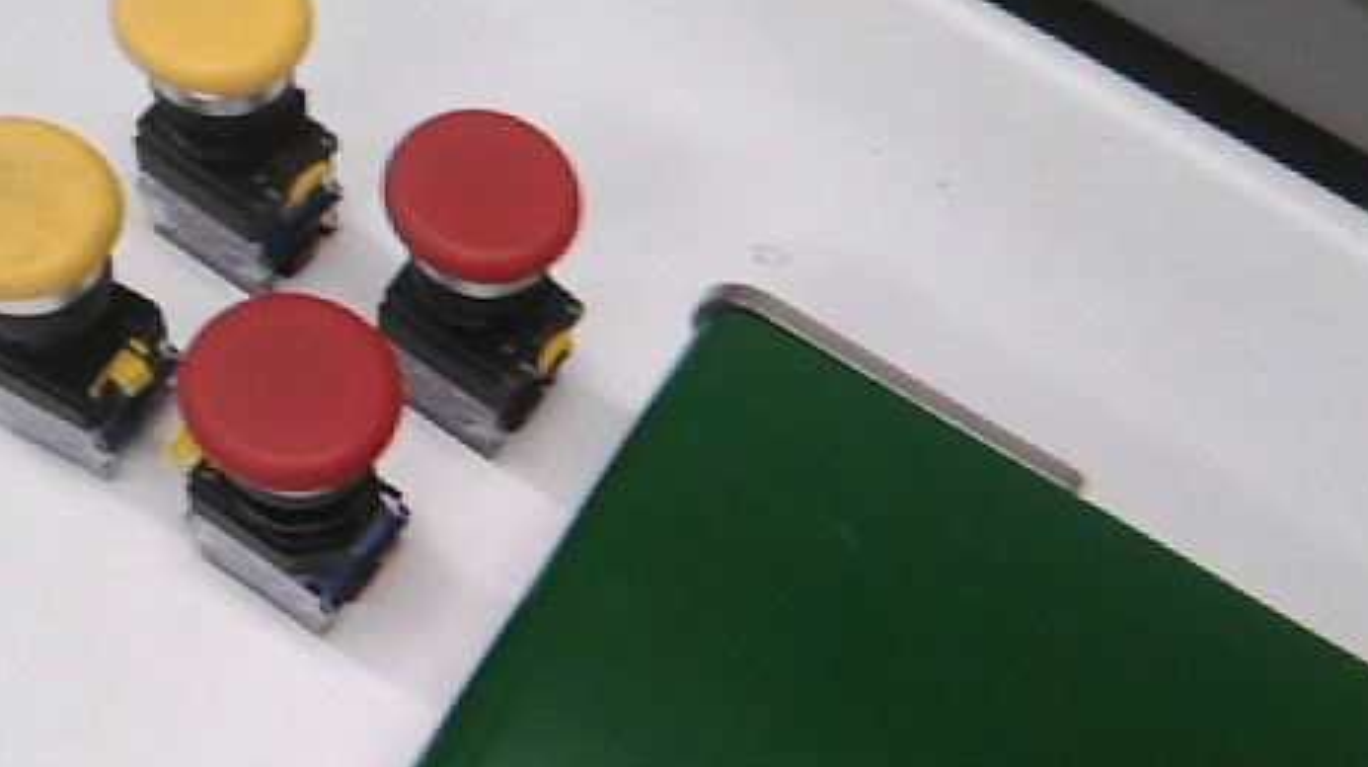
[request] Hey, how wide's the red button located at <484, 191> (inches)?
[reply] Roughly 1.4 inches.
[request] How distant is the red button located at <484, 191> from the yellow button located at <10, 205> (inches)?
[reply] Roughly 3.3 inches.
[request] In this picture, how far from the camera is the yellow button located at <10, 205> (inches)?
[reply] Roughly 10.2 inches.
